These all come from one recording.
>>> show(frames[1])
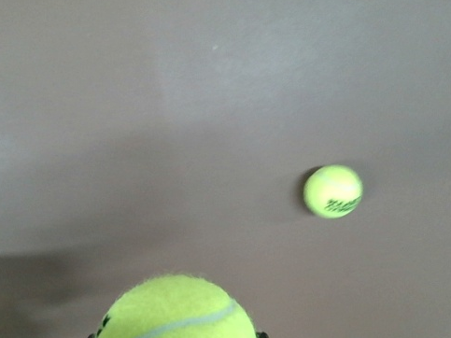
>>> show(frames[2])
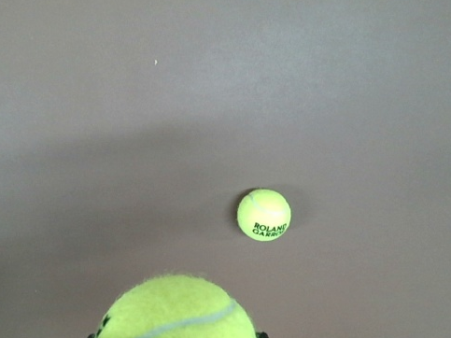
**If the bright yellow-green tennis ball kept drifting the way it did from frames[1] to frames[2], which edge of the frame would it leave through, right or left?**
left

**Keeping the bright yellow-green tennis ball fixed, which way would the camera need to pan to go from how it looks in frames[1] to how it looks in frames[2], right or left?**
right

